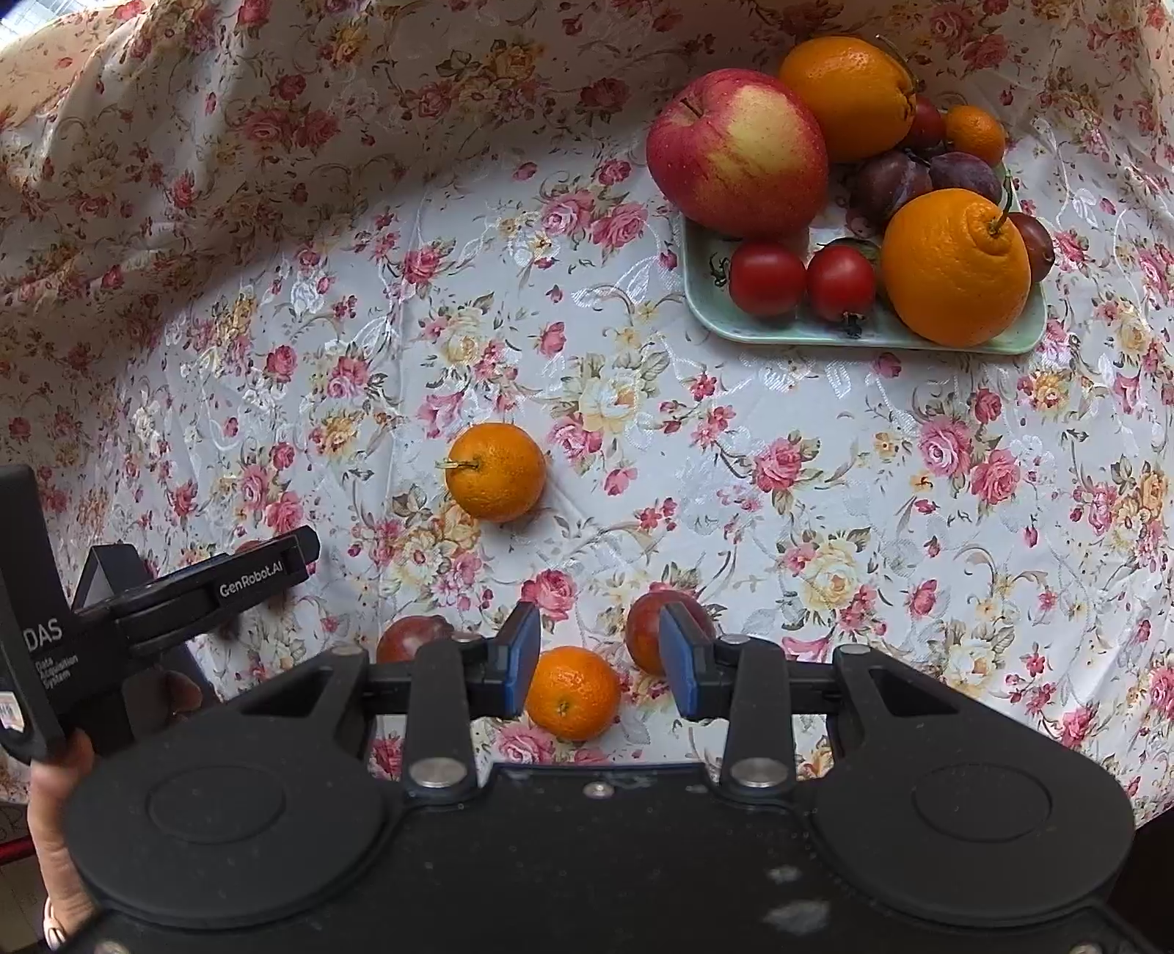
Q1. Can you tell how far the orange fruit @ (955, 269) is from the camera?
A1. Somewhere near 16.3 centimeters.

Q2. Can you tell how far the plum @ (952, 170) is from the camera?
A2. Somewhere near 19.0 centimeters.

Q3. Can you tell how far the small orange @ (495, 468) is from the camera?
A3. Somewhere near 21.6 centimeters.

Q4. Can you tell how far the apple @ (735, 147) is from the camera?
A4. Somewhere near 16.8 centimeters.

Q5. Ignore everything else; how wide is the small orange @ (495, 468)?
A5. Approximately 4.2 centimeters.

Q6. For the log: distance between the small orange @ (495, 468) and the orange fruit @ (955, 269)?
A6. About 19.7 centimeters.

